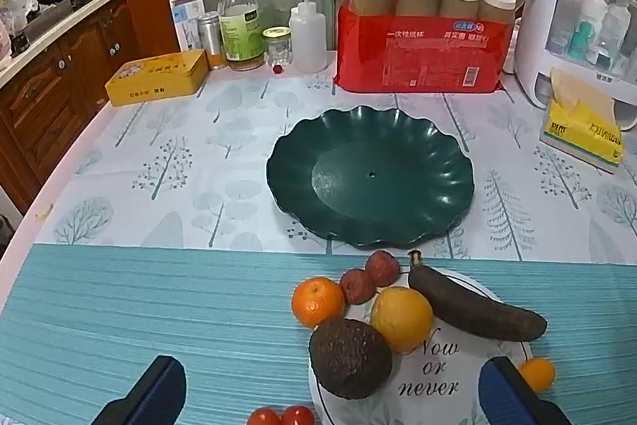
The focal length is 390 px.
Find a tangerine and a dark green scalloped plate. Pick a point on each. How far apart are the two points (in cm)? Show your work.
Tangerine: at (317, 301), depth ~ 31.9 cm
Dark green scalloped plate: at (306, 145), depth ~ 47.8 cm
Offset in the image plane ~ 18.0 cm
Depth offset = 47.8 - 31.9 = 15.9 cm
Distance = sqrt(offset in the image plane**2 + depth offset**2) = sqrt(18.0**2 + 15.9**2) = 24.0 cm
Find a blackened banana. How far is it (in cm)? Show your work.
Pixel: (475, 301)
Edges: (458, 329), (478, 289)
Size in pixels = sqrt((478 - 458)**2 + (329 - 289)**2) = 45 px
Real size ~ 3.9 cm
Distance from the camera = focal length * real size / size in pixels = 390 * 3.9 / 45 = 33.8 cm
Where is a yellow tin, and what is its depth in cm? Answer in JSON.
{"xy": [156, 77], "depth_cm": 57.2}
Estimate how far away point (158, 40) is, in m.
0.677
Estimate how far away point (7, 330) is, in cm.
33.5
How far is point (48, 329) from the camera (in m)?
0.338
